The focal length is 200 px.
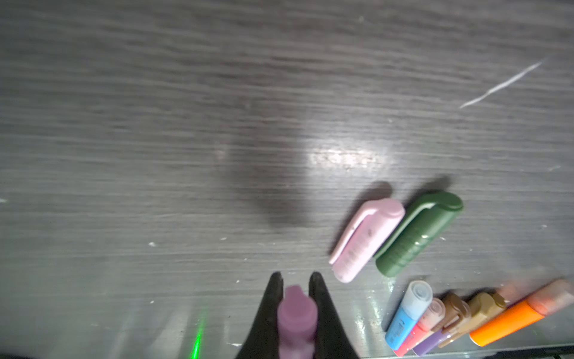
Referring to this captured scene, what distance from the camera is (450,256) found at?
0.135 meters

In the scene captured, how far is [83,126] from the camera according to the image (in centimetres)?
6.6

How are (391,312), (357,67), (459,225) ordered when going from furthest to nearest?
(391,312)
(459,225)
(357,67)

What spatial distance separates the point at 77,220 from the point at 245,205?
3.01 inches

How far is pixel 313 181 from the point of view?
0.087 m

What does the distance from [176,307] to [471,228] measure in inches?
8.25

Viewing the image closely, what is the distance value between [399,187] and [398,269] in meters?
0.052

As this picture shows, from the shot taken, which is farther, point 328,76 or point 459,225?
point 459,225

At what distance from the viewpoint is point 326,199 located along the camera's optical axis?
0.094 metres

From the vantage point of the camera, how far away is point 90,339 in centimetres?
18.2

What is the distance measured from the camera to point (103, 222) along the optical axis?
0.305ft

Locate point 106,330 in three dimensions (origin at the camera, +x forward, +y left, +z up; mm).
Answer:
(171, 161, -127)

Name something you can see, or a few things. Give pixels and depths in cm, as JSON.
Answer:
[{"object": "loose pink cap", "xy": [366, 239], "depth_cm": 9.8}, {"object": "table", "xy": [155, 124], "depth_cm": 6.7}, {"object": "mauve cap", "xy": [297, 313], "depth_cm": 6.4}]

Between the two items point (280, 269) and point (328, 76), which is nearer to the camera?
point (328, 76)

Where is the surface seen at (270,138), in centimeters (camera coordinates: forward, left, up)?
(7.3, 0.9, 1.1)

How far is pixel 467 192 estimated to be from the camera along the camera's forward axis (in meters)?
0.098

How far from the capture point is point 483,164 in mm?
88

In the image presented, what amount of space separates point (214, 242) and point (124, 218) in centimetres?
4.2
